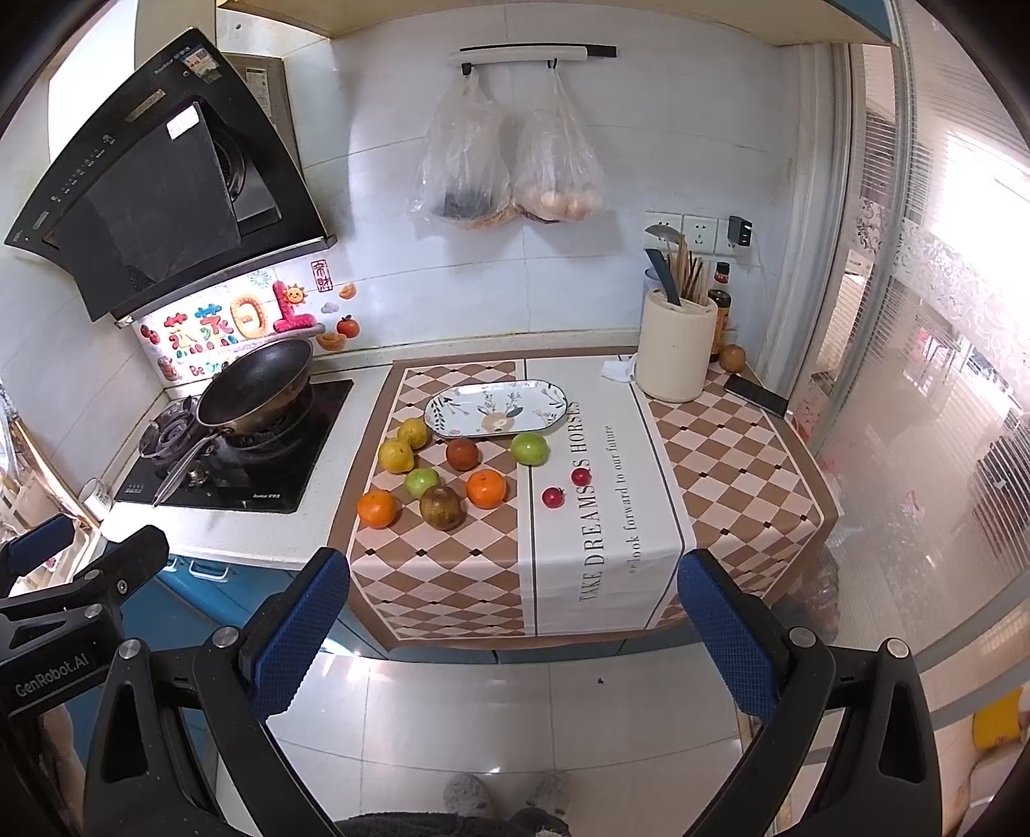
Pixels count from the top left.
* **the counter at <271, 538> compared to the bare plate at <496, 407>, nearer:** the counter
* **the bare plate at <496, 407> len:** 28.4 centimetres
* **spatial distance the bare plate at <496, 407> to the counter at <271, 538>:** 50.7 centimetres
